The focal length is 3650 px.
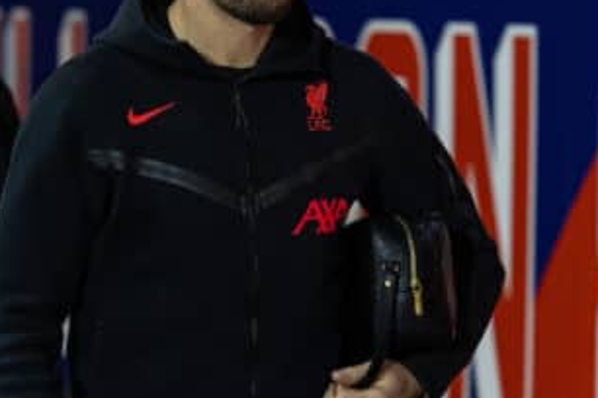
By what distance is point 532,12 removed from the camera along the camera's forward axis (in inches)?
315

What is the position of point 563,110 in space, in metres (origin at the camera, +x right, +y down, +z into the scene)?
(0.57, -0.19, 7.83)

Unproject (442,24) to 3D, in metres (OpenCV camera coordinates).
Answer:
(0.34, -0.41, 8.52)

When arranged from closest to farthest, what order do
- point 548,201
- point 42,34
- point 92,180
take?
point 92,180, point 548,201, point 42,34

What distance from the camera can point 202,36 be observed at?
4825 mm

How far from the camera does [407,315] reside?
15.6ft

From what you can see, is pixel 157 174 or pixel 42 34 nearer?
pixel 157 174

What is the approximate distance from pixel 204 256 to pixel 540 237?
3.36 metres

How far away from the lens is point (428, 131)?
5.22 metres

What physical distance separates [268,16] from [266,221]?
271 millimetres

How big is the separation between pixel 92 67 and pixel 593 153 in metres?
3.04

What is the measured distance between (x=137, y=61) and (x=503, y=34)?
11.2 feet

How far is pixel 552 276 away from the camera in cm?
795

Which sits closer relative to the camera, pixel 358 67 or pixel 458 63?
pixel 358 67

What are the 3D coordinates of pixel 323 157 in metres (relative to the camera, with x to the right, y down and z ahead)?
(0.03, -0.06, 4.85)

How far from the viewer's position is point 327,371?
4.86 meters

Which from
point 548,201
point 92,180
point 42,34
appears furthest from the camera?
point 42,34

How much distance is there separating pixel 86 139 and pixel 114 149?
1.5 inches

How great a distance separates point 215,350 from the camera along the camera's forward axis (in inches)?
186

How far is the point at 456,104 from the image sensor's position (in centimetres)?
840

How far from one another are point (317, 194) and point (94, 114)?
0.33m

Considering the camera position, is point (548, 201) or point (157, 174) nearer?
point (157, 174)

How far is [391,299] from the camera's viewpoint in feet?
15.5
